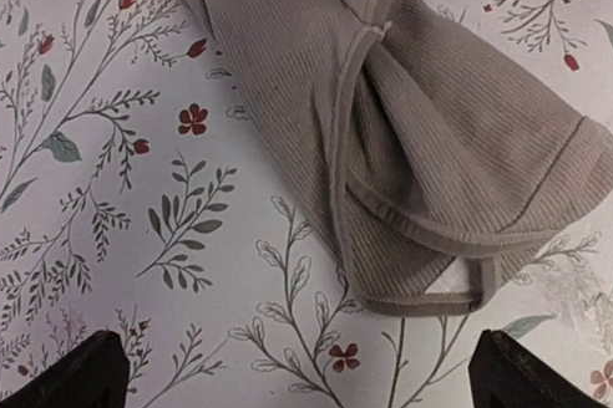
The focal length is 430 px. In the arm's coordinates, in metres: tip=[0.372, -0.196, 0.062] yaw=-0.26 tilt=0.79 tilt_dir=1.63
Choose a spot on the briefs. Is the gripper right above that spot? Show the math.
Briefs: pixel (401, 139)
Going straight down, the gripper lands at: (348, 327)
Gap right in the image ≈ 0.024 m
Gap up in the image ≈ 0.065 m
Image right, in the arm's axes = (cos(yaw), sin(yaw)) = (cos(-0.26), sin(-0.26)) = (0.966, -0.257)
Image up, in the arm's axes = (-sin(yaw), cos(yaw)) = (0.257, 0.966)
Move = gap right · image right + gap up · image up = 0.024 · (0.966, -0.257) + 0.065 · (0.257, 0.966) = (0.040, 0.057) m
Target = tip + move = (0.372, -0.196) + (0.040, 0.057) = (0.412, -0.139) m
Distance to move = √(0.040² + 0.057²) = 0.070 m
Lined up (within 0.02 m)? 0.070 ≥ 0.02, so no
